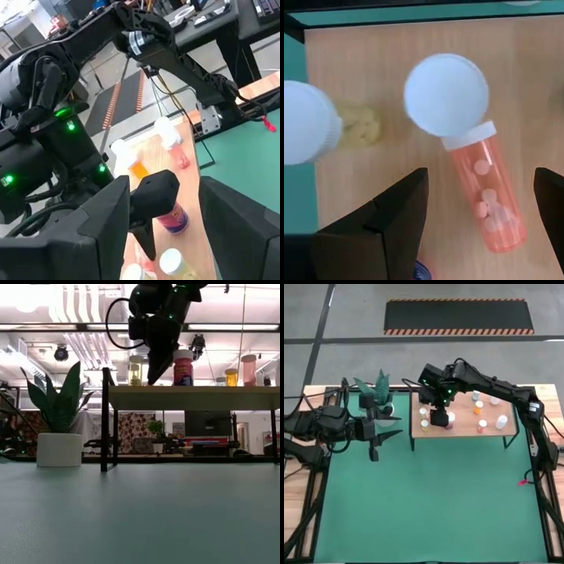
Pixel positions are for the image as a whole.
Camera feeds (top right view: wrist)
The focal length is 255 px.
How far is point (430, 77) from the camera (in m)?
0.08
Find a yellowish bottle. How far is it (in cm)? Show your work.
Location: (294, 123)
Endpoints: (313, 85), (313, 161)
Apparent size = 161 − 85 = 76 px
True size ≈ 2.3 cm
Depth = focal length × true size ÷ apparent size = 255 × 2.3 ÷ 76 = 7.7 cm
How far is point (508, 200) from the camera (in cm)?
13.0
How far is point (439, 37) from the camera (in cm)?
14.0
